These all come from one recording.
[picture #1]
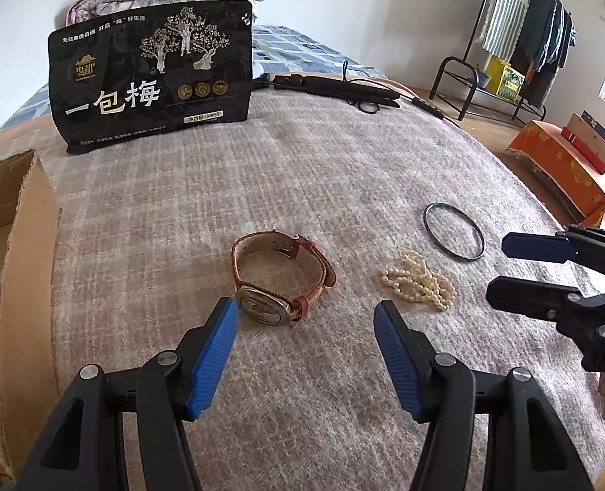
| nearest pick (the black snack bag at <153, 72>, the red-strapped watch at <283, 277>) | red-strapped watch |
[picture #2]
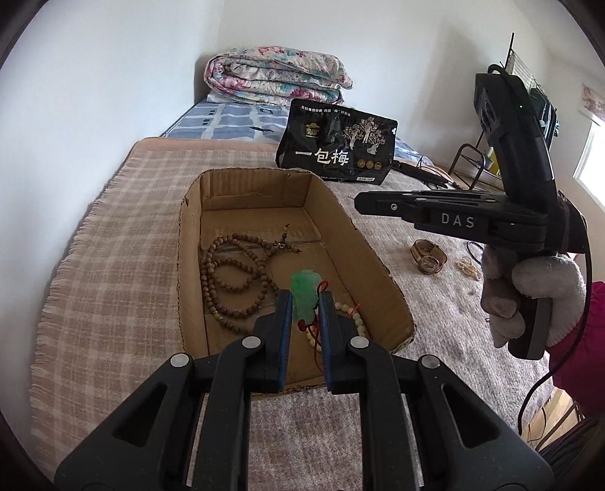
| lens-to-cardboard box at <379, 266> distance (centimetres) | 21 |
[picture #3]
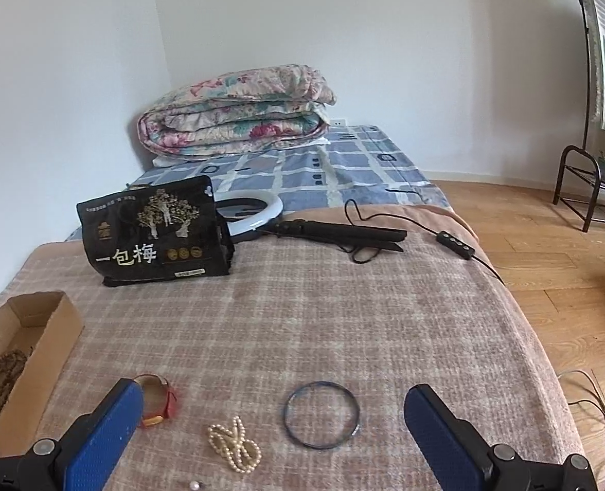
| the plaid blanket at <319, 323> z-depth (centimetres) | 36 |
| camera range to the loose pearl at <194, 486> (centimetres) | 19 |
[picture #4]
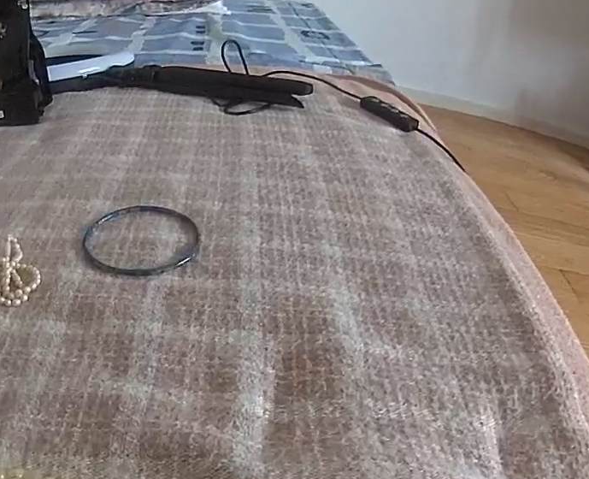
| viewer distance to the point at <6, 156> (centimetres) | 40 |
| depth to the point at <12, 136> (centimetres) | 44 |
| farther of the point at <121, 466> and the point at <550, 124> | point at <550, 124> |
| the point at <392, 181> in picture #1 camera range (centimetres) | 26 |
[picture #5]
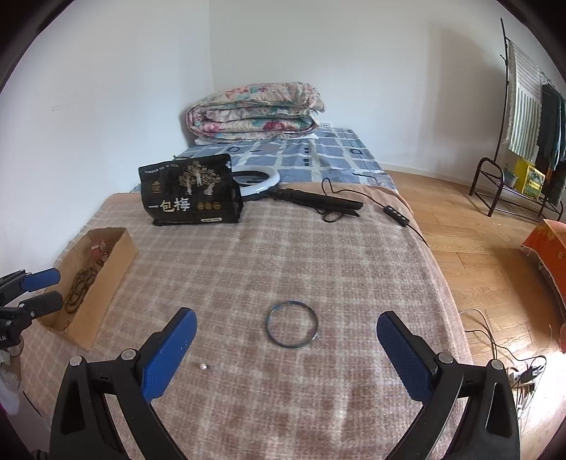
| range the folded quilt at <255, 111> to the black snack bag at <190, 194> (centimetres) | 81 |
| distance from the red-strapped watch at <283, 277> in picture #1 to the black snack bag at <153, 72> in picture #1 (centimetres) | 25 |
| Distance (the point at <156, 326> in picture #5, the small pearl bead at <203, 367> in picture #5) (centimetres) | 11 |
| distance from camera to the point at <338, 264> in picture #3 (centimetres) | 46 |
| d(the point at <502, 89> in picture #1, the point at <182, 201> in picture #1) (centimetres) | 229 |
